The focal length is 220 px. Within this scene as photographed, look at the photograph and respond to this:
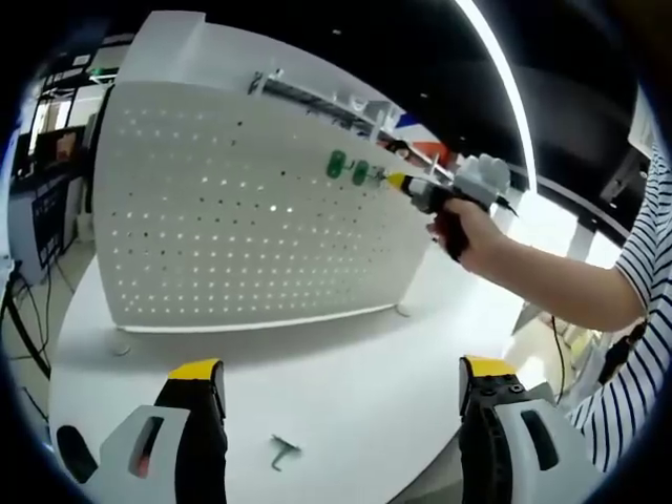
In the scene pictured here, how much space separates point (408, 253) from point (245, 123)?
18.47 inches

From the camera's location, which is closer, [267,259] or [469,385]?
[469,385]

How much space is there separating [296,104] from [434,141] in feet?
9.650

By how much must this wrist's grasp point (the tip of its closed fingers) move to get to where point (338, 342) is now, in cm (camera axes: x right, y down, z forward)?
(0.1, 12.5, 31.0)

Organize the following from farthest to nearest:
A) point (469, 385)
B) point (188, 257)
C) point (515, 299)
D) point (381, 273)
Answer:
point (515, 299)
point (381, 273)
point (188, 257)
point (469, 385)

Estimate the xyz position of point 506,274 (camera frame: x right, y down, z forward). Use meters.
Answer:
(0.190, 0.020, 0.202)

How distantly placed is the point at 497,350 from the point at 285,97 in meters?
2.923

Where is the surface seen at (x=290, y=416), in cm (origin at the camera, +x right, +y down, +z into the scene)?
(-6.9, 22.5, 25.2)

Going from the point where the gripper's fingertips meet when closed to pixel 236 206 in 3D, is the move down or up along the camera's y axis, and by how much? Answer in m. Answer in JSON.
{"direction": "up", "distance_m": 0.118}

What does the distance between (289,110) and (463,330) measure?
75.2cm

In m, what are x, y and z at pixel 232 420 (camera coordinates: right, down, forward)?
(-0.141, 0.215, 0.210)

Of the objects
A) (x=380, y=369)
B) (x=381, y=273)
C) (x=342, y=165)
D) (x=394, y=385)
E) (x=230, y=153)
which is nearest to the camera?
(x=230, y=153)

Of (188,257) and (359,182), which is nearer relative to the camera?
(188,257)

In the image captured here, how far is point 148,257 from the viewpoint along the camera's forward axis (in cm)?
22.3

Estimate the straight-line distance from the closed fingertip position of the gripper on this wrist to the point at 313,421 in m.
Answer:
0.228

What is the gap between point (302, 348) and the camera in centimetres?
38.8

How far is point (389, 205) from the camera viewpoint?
42.5 cm

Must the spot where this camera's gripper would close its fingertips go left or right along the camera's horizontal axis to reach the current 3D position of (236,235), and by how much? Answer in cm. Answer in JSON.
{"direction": "left", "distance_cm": 14.2}

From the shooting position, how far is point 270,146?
0.834 ft

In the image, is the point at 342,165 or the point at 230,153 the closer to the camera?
the point at 230,153

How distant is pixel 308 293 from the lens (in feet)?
1.385

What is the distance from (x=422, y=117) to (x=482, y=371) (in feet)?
13.619

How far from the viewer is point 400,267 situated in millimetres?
558

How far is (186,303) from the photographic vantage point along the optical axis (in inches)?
11.32

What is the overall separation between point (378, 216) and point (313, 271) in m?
0.162

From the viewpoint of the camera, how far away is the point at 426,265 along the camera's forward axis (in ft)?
3.919

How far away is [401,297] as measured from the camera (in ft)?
2.134
